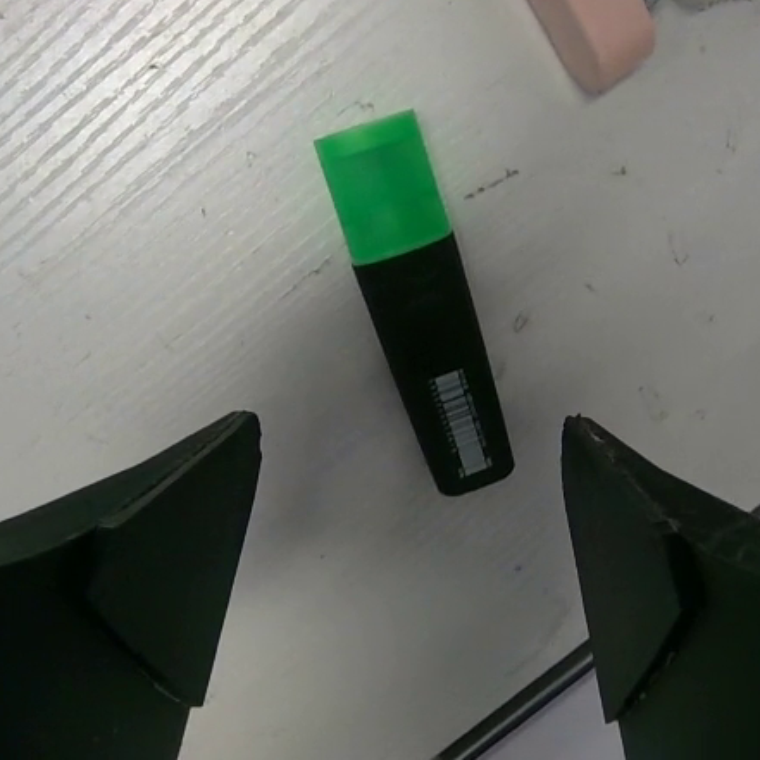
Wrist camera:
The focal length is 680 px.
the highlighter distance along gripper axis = 3 centimeters.
